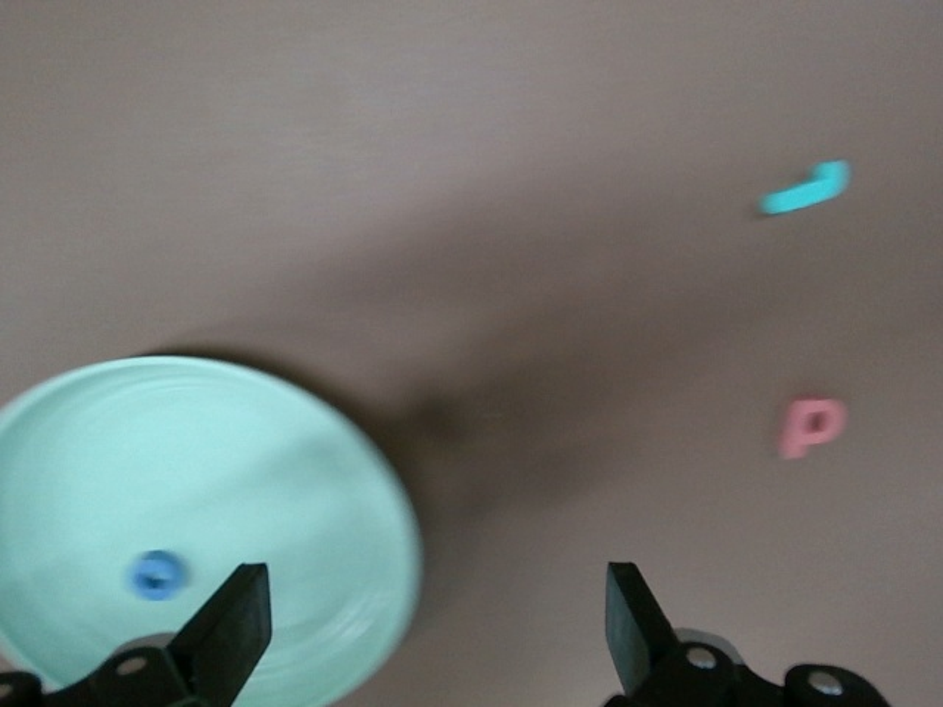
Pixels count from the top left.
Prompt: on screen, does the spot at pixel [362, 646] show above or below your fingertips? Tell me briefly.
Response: The spot at pixel [362, 646] appears below the fingertips in the image.

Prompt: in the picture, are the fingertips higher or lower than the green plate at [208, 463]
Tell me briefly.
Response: In the picture, the fingertips appear lower than the green plate at [208, 463].

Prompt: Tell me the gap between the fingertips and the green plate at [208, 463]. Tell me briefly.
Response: 14.7 cm in a straight line.

